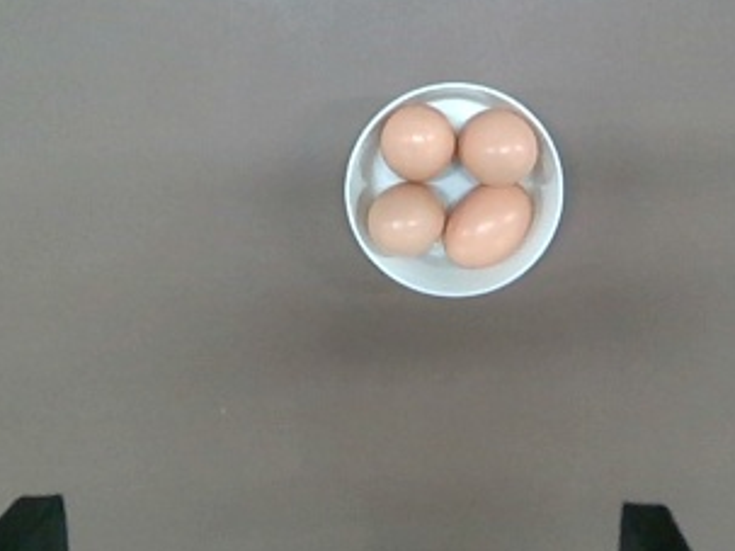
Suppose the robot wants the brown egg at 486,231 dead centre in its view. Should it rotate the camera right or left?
right
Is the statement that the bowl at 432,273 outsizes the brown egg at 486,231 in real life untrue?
no
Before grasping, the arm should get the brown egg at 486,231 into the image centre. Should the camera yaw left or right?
right
